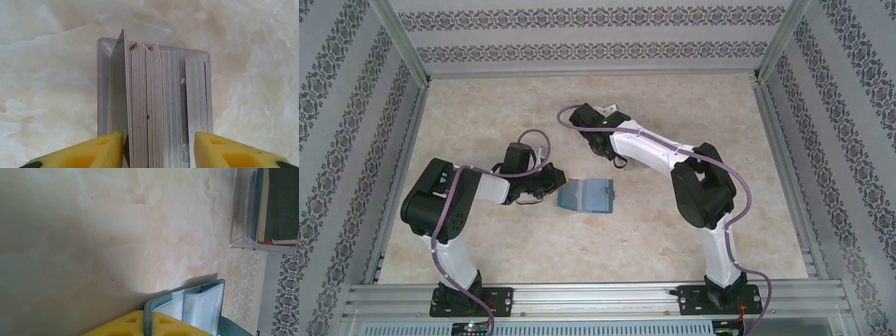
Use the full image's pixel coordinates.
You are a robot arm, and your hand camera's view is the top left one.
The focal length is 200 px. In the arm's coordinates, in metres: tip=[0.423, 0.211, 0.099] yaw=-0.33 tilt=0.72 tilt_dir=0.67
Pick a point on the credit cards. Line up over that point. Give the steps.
Credit cards: at (153, 110)
Where the gripper would land: (150, 137)
Error right in the image ≈ 0.003 m
Error up in the image ≈ 0.014 m
Image right, in the arm's axes = (cos(yaw), sin(yaw)) = (cos(-0.33), sin(-0.33)) = (0.946, -0.324)
Image up, in the arm's axes = (-sin(yaw), cos(yaw)) = (0.324, 0.946)
Move = error right × image right + error up × image up = 0.003 × (0.946, -0.324) + 0.014 × (0.324, 0.946) = (0.007, 0.012) m
New position = tip + move = (0.423, 0.211) + (0.007, 0.012) = (0.430, 0.223) m
Distance to move = √(0.007² + 0.012²) = 0.014 m
Lined up to begin with (within 0.02 m)? 0.014 < 0.02, so yes
